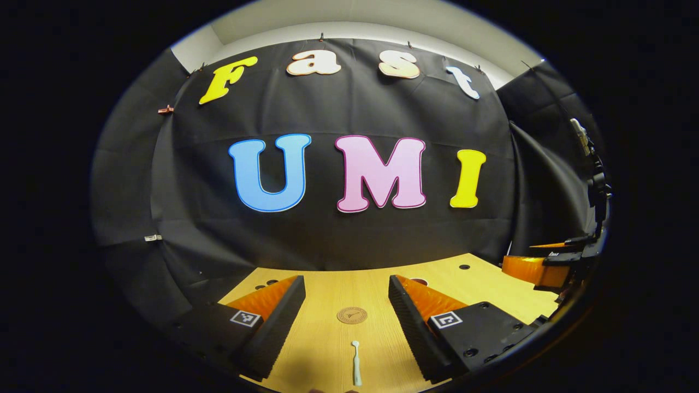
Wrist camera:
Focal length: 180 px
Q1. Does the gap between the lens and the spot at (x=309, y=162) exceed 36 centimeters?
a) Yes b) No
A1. a) Yes

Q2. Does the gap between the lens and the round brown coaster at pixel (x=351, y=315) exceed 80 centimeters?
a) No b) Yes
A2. a) No

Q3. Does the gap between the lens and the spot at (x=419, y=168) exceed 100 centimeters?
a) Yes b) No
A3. b) No

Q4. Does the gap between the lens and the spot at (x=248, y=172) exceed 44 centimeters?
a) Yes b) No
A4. a) Yes

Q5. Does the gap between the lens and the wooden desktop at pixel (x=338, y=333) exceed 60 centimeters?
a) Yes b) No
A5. b) No

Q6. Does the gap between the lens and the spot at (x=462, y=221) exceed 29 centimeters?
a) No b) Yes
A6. b) Yes

